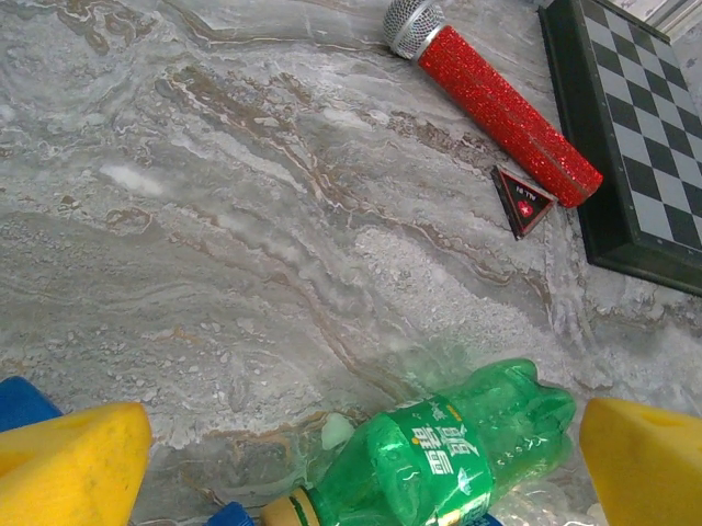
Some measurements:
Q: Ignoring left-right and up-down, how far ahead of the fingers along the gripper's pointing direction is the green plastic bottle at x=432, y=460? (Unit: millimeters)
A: About 60 millimeters.
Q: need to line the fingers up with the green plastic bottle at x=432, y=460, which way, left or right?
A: Right, I think.
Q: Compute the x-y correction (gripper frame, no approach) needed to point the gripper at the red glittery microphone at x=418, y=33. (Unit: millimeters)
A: Go 45 millimeters right and 91 millimeters up.
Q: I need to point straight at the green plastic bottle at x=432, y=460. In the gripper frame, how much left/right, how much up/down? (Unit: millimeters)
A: You'd move 31 millimeters right and 83 millimeters down.
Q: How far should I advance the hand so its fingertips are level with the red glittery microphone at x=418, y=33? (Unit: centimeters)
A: 32.0 centimeters or so.
